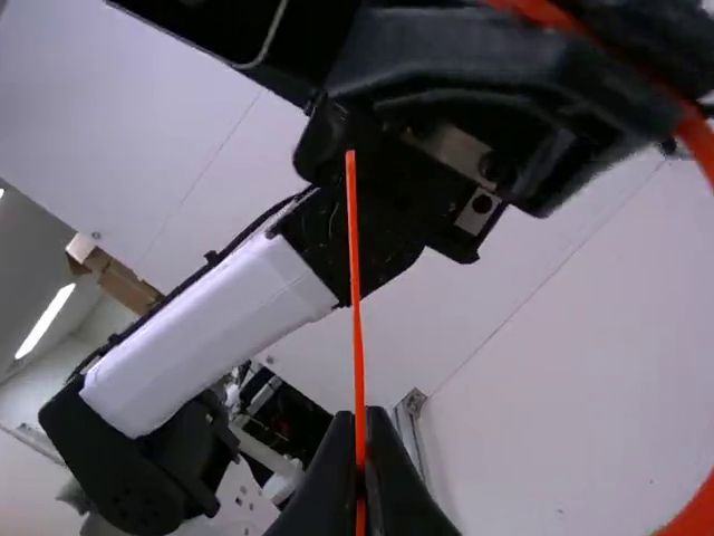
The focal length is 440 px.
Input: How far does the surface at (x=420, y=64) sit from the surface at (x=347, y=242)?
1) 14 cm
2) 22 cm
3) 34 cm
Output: 1) 14 cm
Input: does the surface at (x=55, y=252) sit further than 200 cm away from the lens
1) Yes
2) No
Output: 1) Yes
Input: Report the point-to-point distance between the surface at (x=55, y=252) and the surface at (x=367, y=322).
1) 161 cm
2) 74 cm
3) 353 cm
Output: 3) 353 cm
